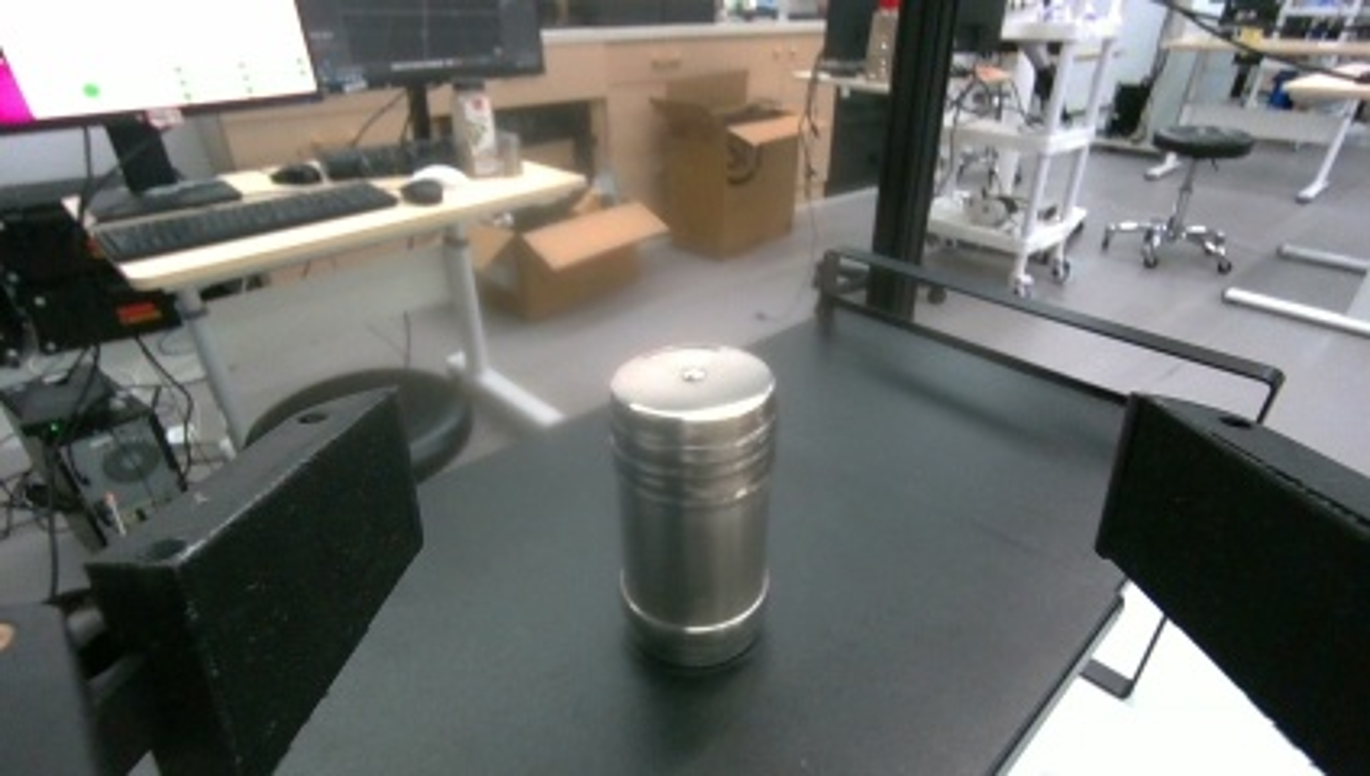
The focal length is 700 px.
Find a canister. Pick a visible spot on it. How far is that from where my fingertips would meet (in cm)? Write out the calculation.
Where the fingertips would meet: at (746, 436), depth ≈ 11.4 cm
Canister: at (693, 499), depth ≈ 16.2 cm
Forward = object depth - fingertip depth = 16.2 - 11.4 = 4.8 cm
Right of the fingertips ≈ -0.8 cm
Down from the fingertips ≈ 1.8 cm
Distance = sqrt(forward^2 + right^2 + down^2) = sqrt(4.8^2 + (-0.8)^2 + 1.8^2) = 5.2 cm
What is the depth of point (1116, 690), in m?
0.348
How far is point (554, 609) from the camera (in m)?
0.208
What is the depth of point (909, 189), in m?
1.368
